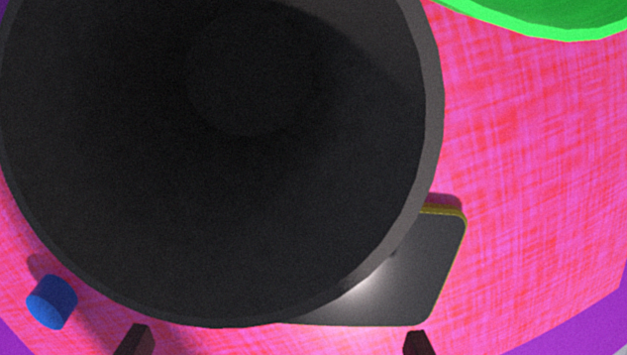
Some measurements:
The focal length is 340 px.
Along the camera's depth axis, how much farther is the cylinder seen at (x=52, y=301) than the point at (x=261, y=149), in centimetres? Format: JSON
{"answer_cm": 2.4}
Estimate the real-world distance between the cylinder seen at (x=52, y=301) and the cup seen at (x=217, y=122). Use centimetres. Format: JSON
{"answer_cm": 14.1}
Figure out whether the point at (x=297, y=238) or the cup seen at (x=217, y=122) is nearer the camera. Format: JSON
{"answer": "point at (x=297, y=238)"}
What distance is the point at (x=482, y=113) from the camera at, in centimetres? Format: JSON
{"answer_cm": 13.4}
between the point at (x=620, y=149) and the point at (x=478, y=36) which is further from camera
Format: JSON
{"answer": "point at (x=620, y=149)"}
